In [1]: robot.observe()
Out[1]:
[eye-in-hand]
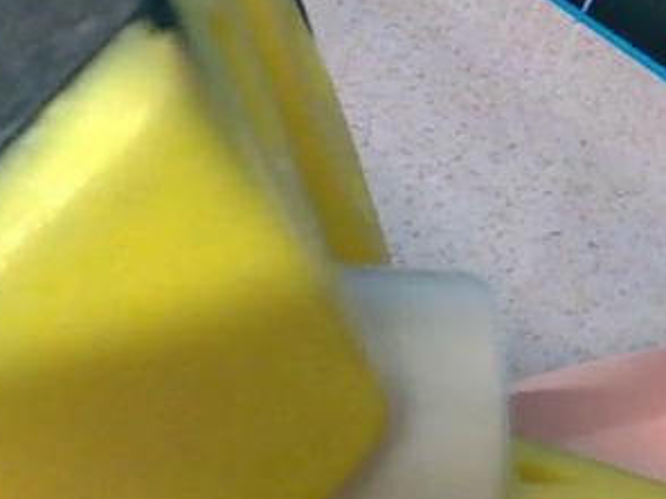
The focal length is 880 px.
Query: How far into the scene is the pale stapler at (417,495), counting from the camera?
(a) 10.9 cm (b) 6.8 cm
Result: (b) 6.8 cm
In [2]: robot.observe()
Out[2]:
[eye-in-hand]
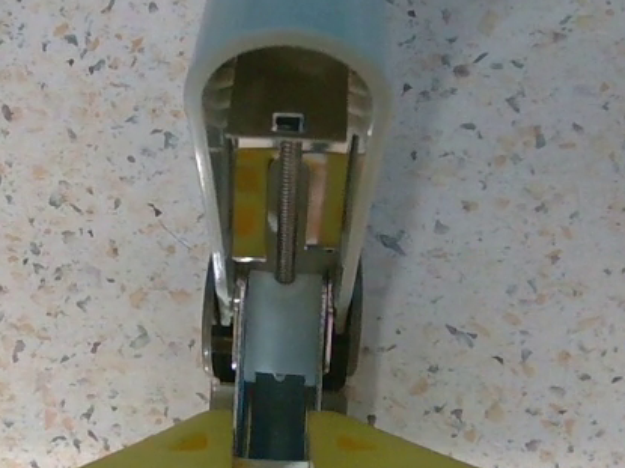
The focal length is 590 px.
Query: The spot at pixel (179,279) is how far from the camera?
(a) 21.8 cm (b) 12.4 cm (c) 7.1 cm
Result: (b) 12.4 cm
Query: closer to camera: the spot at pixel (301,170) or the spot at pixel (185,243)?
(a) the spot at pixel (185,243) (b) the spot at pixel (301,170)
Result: (b) the spot at pixel (301,170)
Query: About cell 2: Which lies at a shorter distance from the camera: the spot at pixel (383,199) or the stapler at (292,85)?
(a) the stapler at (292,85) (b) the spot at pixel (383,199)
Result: (a) the stapler at (292,85)
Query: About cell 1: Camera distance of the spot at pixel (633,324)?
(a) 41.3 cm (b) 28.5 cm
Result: (a) 41.3 cm
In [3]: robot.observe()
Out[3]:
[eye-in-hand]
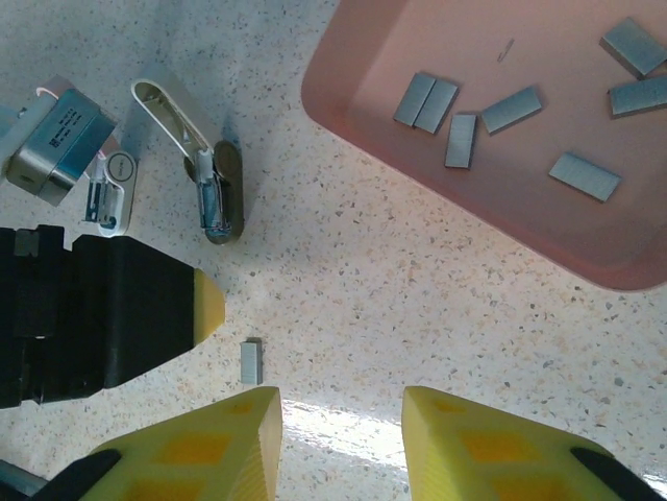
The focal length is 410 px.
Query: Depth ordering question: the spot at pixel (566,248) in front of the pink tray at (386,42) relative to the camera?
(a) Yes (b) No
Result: (a) Yes
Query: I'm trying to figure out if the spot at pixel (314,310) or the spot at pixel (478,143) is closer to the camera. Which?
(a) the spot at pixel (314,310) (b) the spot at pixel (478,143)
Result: (b) the spot at pixel (478,143)
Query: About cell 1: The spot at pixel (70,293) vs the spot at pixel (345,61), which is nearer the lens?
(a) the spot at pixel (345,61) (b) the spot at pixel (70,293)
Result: (b) the spot at pixel (70,293)
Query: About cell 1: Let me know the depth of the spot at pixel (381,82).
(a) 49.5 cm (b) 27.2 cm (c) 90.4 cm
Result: (a) 49.5 cm
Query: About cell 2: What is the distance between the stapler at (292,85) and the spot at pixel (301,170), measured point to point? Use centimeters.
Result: 1.3 cm
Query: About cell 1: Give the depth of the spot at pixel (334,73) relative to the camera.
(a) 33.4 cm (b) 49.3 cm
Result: (b) 49.3 cm
